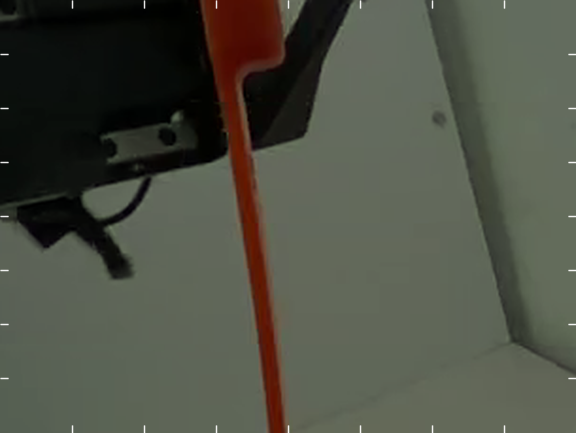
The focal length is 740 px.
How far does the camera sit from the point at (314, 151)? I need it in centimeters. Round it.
86 cm
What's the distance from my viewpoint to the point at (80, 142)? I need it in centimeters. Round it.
21 cm
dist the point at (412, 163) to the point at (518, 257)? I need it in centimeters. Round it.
18 cm
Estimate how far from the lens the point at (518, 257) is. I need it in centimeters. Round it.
91 cm
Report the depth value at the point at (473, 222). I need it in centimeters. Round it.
92 cm
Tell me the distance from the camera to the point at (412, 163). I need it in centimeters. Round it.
89 cm
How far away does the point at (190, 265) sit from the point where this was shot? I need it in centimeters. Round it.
84 cm
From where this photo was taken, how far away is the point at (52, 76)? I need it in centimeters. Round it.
20 cm
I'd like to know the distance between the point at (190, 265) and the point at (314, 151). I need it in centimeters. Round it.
19 cm
